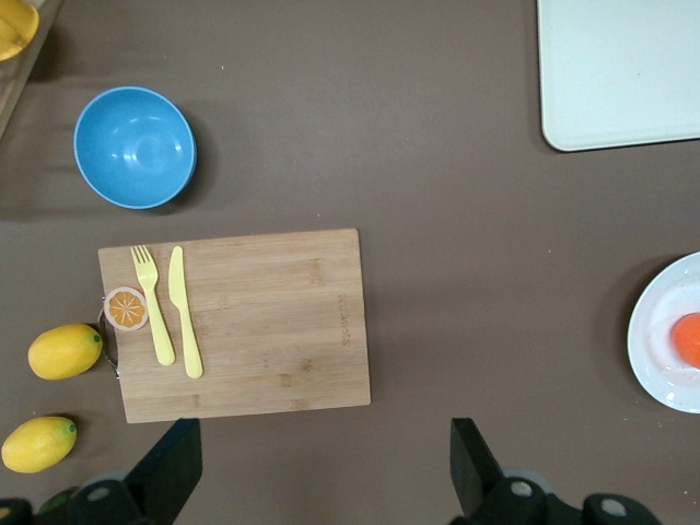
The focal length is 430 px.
depth at the plate at pixel column 657, row 361 - 57.6 cm
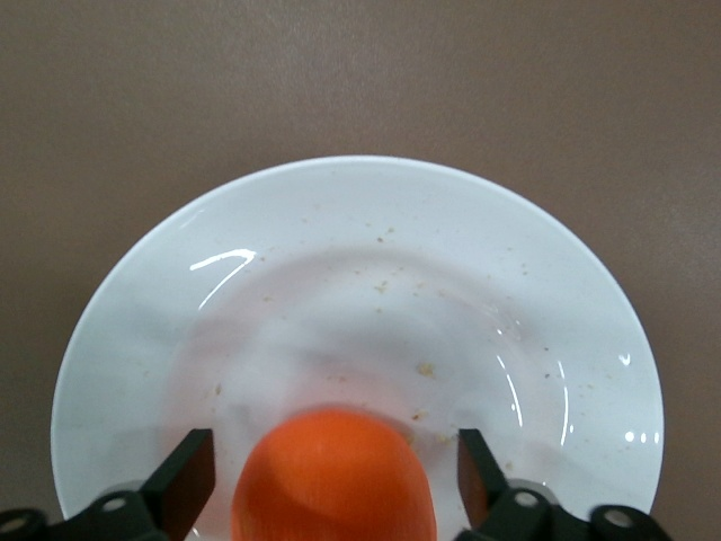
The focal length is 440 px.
depth at the point at column 619, row 224 - 18.2 cm
